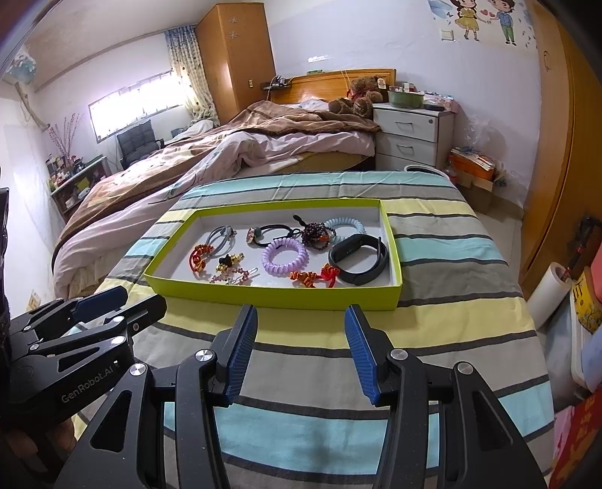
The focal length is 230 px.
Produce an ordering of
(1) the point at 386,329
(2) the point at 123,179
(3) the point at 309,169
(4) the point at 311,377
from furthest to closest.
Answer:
(2) the point at 123,179, (3) the point at 309,169, (1) the point at 386,329, (4) the point at 311,377

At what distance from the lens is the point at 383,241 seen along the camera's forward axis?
0.871ft

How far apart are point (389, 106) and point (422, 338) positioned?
1301 mm

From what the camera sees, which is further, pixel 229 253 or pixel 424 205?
pixel 424 205

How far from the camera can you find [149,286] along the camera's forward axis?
0.262 metres

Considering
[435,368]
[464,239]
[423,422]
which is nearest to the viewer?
[423,422]

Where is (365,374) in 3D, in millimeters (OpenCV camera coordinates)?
(25, 46, 77)

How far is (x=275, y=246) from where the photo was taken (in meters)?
0.278

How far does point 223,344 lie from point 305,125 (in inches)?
51.57

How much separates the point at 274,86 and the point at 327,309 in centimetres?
249.2

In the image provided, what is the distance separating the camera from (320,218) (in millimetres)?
315

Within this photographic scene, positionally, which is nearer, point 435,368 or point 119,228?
point 435,368

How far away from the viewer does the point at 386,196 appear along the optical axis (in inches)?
13.97

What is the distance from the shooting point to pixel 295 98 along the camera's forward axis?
1941mm

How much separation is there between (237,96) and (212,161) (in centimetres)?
182.5

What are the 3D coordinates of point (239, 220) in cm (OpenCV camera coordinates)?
(-9.1, -4.9, 34.0)

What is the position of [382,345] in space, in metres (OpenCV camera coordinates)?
(0.033, 0.037, 0.082)

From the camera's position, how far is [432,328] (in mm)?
173

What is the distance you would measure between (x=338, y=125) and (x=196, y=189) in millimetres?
927

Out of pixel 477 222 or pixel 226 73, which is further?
pixel 226 73

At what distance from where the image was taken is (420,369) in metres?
0.066

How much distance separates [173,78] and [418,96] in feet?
9.222

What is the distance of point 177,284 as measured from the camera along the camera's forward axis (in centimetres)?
22.1
